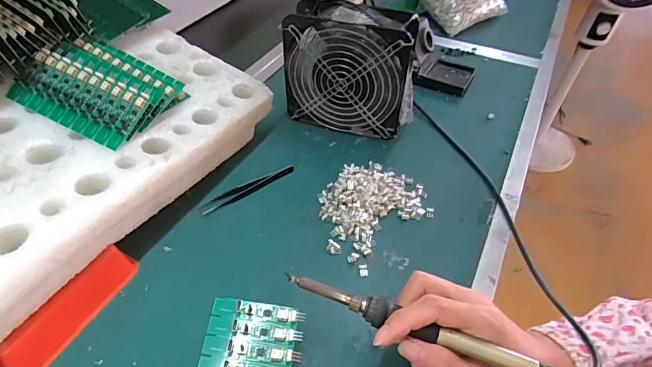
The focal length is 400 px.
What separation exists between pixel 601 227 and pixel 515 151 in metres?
1.213

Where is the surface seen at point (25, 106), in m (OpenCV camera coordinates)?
(-0.293, -0.075, 0.378)

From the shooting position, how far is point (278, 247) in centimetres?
40.9

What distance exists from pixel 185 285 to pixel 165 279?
0.022 m

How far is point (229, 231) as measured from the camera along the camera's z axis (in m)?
0.418

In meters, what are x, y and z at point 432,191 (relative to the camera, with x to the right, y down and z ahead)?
(0.120, 0.009, 0.464)

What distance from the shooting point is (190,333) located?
0.346m

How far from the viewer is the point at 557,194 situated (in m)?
1.490

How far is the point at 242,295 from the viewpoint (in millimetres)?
376

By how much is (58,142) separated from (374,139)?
35.3cm

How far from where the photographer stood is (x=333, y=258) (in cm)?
40.5

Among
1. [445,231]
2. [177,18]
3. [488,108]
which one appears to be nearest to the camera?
[445,231]

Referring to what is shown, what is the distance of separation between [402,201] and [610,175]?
153.1 centimetres

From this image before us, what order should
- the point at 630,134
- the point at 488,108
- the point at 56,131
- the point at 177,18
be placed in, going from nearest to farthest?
the point at 56,131
the point at 488,108
the point at 177,18
the point at 630,134

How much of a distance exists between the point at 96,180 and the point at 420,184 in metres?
0.332

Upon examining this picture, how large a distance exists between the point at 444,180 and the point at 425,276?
0.190m

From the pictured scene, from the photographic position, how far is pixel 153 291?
0.372m

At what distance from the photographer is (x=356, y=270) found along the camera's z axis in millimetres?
397

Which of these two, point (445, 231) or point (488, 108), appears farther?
point (488, 108)

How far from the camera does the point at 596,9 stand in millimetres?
1279

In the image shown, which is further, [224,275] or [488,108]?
[488,108]

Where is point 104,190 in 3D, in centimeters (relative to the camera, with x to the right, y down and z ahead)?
(-18.7, 0.6, 33.2)

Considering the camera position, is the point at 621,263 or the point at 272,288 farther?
the point at 621,263
